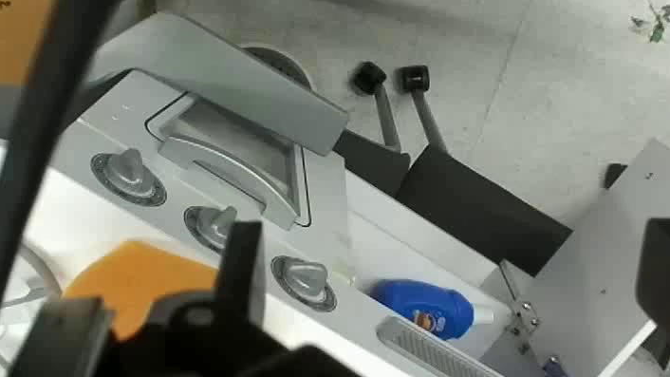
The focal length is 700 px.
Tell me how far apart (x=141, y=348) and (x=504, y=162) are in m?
1.36

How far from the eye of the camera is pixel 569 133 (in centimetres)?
138.6

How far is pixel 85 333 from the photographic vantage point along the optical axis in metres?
0.11

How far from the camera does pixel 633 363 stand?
90.2 cm

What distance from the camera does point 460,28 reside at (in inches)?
51.57

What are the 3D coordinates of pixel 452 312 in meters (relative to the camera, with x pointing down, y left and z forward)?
(0.132, -0.125, 0.745)

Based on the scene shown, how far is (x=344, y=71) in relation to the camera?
1.35 m

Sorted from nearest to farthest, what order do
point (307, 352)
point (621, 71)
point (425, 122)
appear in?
point (307, 352) < point (425, 122) < point (621, 71)

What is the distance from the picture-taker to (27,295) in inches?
18.19

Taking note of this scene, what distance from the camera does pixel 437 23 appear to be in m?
1.31

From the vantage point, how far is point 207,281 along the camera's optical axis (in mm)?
453

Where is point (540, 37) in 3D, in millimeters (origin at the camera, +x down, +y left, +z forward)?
(-286, -389, 1312)

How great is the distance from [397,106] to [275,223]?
81.9 centimetres

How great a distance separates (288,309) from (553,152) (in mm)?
1051

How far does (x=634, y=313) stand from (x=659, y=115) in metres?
0.88

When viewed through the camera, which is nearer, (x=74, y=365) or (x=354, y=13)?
(x=74, y=365)

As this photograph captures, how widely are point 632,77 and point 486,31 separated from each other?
300 mm

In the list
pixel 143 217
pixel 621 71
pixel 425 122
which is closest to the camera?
pixel 143 217

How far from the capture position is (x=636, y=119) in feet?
4.49

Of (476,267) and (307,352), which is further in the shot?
(476,267)

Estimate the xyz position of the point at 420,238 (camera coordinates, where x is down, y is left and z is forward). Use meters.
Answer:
(0.062, -0.105, 0.856)

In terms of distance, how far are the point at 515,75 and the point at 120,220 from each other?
1.04 meters
